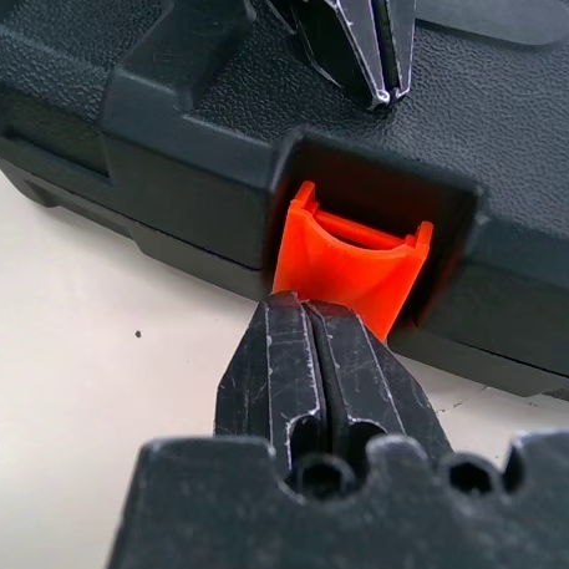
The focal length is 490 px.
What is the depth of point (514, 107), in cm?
9.9
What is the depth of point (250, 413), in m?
0.063
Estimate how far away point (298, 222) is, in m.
0.092
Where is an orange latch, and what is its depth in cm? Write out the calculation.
Position in the image: (354, 268)
Endpoints: (281, 239), (414, 285)
Size in pixels = √((414 - 281)² + (285 - 239)²) = 141 px
True size ≈ 2.7 cm
Depth = focal length × true size / size in pixels = 490 × 2.7 / 141 = 9.4 cm
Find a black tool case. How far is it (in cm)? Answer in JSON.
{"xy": [522, 112], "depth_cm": 9.9}
